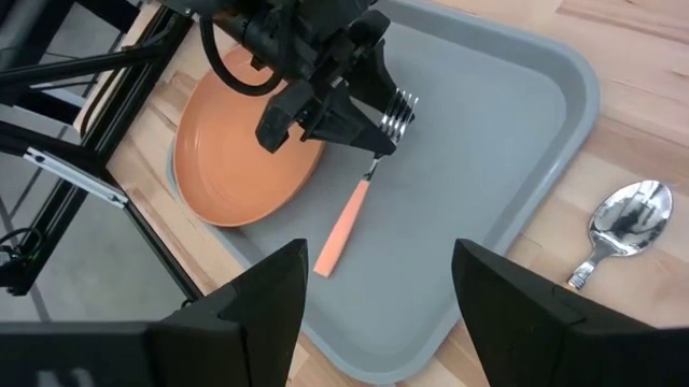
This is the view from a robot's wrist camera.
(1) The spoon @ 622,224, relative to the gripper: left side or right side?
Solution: right
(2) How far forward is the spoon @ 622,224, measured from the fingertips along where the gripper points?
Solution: 15 cm
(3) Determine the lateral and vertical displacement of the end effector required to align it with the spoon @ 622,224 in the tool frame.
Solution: 20 cm right, 6 cm down
